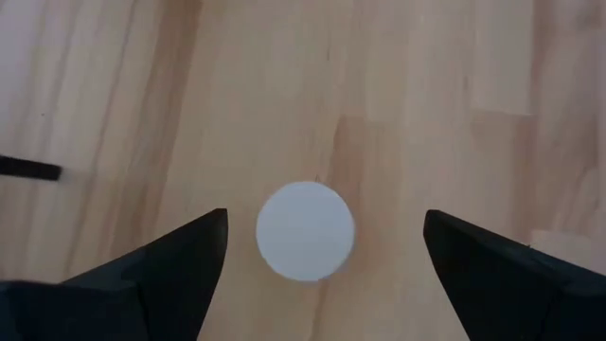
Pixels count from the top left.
**What gripper opening do I need for the white cap, in mm?**
44 mm

